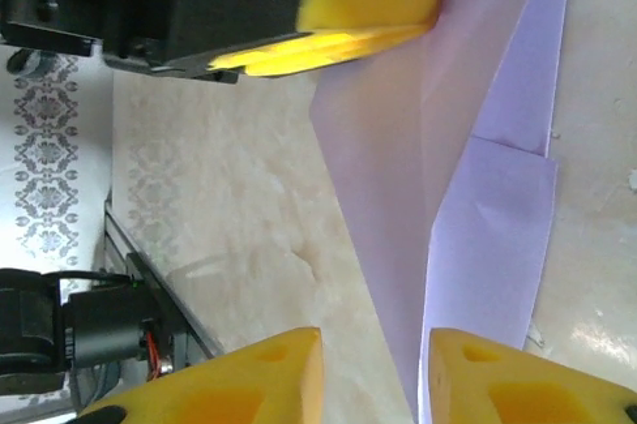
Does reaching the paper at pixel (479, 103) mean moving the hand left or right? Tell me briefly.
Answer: To line up with the paper at pixel (479, 103), the gripper must shift right.
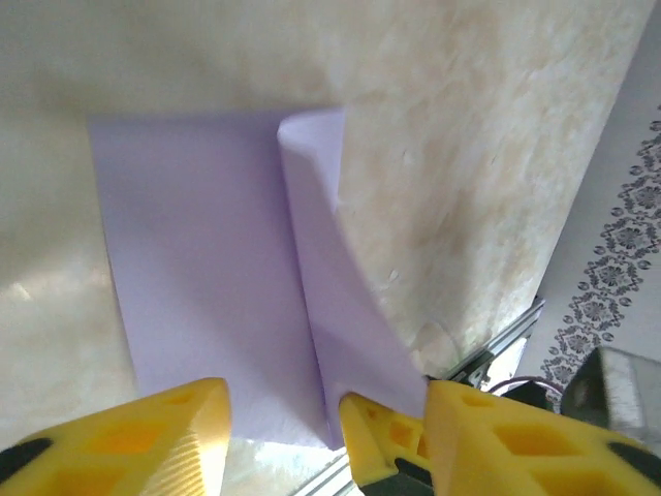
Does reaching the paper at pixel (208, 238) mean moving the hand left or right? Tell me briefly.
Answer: To line up with the paper at pixel (208, 238), the gripper must shift left.
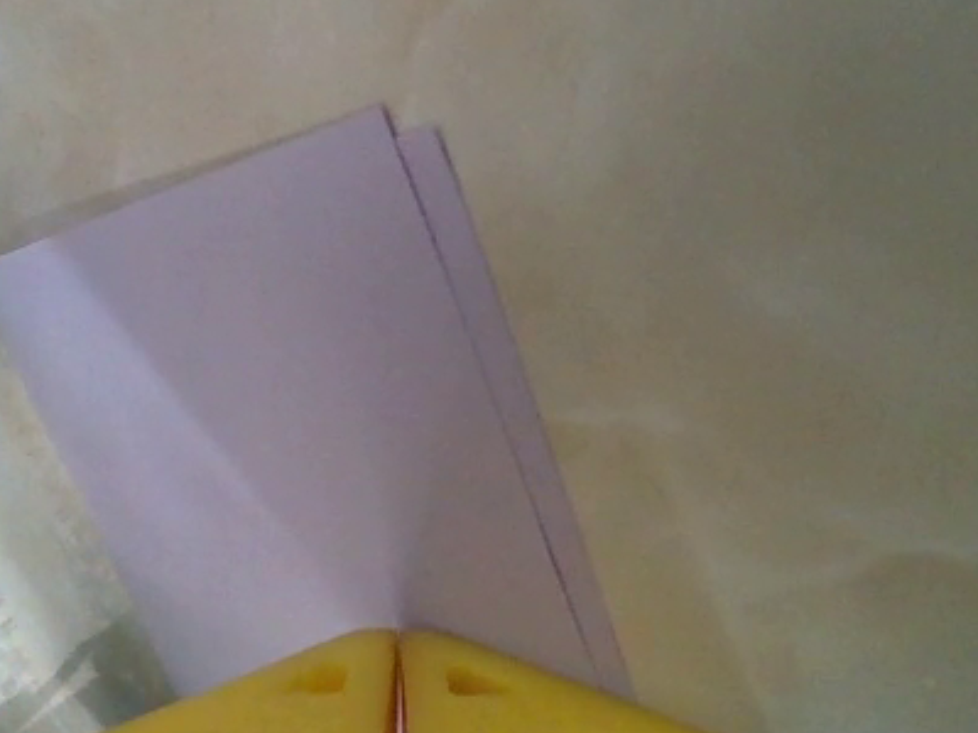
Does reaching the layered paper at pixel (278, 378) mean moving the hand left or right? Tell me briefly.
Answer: To line up with the layered paper at pixel (278, 378), the gripper must shift left.
